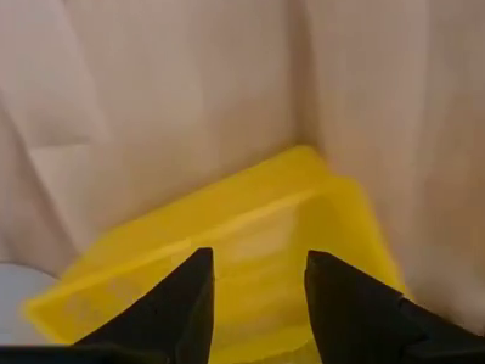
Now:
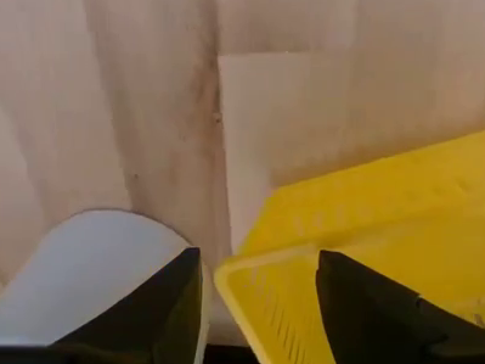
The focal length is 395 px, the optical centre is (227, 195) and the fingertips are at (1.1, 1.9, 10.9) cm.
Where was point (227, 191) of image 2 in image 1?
[70, 239]
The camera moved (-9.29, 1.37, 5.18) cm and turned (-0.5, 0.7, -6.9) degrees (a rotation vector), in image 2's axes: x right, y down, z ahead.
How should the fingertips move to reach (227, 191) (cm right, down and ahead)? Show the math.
Same point in image 1: (70, 239)
Lens distortion: small
Without the rotation = (70, 239) rotated by (0.5, -0.7, 6.9) degrees = (61, 216)
Shift in x = 61 - 227 = -166 px
Pixels from centre = 61 - 227 = -166 px
Depth = (focal length · move right - pixels from centre · move ahead) / shift = (395 · (-9.29) - (-166) · 5.18) / (-166) = (-3669.55 - (-859.88)) / (-166) = -2809.67 / (-166) = 16.9 cm
Right of the camera = (x - centre x) · depth / focal length = (227 - 227) · 16.9 / 395 = 0.0 cm
Down from the camera = (y - centre y) · depth / focal length = (191 - 195) · 16.9 / 395 = -0.2 cm
From the fingertips = (right, down, depth) - fingertips = (0.0, -0.2, 16.9) - (1.1, 1.9, 10.9) = (-1.1, -2.1, 6.0) cm
Would closing now pinch that exact spot? no
